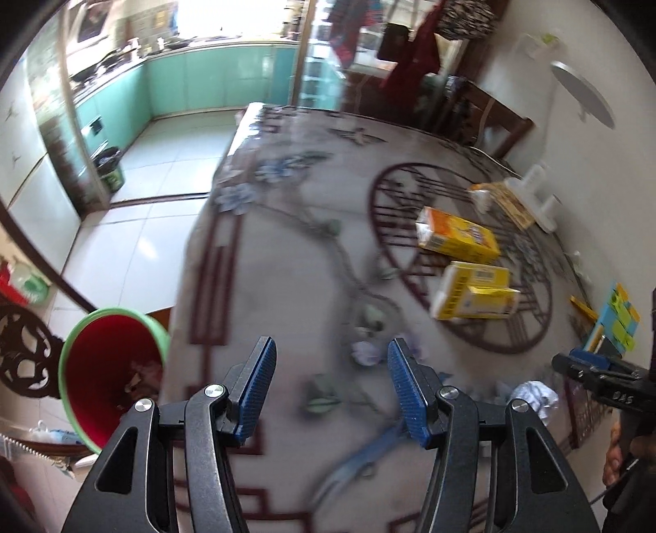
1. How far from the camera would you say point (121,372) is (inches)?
13.6 inches or so.
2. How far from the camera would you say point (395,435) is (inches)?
8.3 inches or so.
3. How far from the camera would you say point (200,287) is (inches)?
10.1 inches or so.
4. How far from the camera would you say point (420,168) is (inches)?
19.0 inches or so.
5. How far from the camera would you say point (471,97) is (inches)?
28.9 inches or so.
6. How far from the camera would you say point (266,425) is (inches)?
7.8 inches or so.
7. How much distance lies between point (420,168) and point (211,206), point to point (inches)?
approx 16.5 inches
